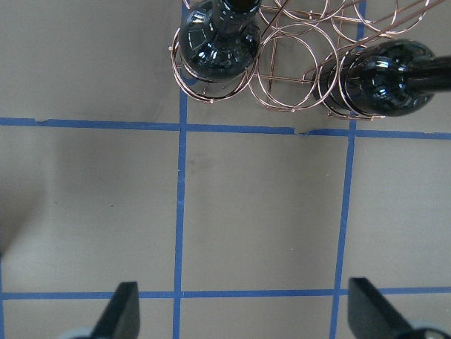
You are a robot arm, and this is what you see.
The off-center distance of the bottle @ 219,33 from the gripper centerline is 9mm left.
Along the gripper's pointing direction, the bottle @ 219,33 lies ahead of the fingertips by 110mm.
